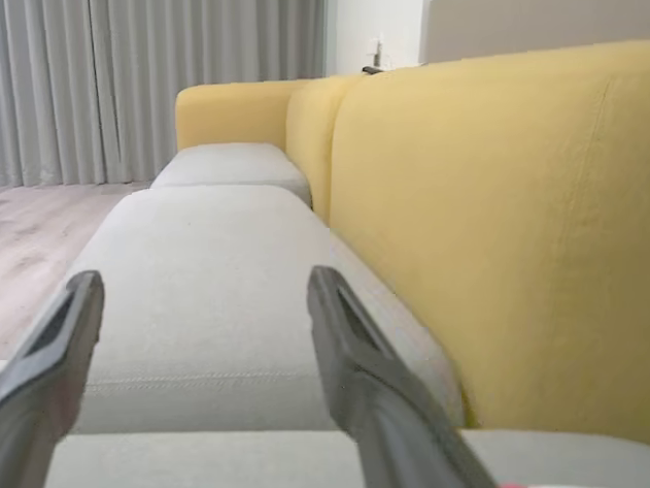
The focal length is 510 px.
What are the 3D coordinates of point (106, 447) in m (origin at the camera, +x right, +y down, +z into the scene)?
(-0.173, 0.165, 0.382)

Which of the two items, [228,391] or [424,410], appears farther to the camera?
[228,391]

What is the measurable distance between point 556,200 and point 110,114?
3.403 meters

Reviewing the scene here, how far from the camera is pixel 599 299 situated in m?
0.538

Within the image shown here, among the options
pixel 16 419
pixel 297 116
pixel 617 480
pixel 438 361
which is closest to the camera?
pixel 16 419

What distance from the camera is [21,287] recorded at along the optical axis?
1569 mm

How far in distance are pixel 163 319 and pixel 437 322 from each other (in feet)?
1.233

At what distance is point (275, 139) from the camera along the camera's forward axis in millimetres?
2710

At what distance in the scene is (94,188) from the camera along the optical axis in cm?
326.3

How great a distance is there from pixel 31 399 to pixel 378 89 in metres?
1.192

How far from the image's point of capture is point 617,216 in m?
0.516

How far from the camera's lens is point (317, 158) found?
1717 mm

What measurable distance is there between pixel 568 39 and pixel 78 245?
6.057ft

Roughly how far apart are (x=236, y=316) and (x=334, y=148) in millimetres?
999

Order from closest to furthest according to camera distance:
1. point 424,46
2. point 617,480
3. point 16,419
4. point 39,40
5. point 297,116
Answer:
point 16,419, point 617,480, point 424,46, point 297,116, point 39,40

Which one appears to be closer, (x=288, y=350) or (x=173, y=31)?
(x=288, y=350)

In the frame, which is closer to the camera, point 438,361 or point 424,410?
point 424,410

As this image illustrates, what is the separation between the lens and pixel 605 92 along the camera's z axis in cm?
52.3

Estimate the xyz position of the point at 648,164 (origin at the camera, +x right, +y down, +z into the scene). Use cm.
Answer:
(27.1, -6.8, 50.6)

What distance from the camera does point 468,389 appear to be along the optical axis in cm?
66.1

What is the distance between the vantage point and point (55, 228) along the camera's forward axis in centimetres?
230.7

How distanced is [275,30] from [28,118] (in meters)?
1.840

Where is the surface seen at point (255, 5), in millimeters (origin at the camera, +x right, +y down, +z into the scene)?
(-451, -1582, 3351)
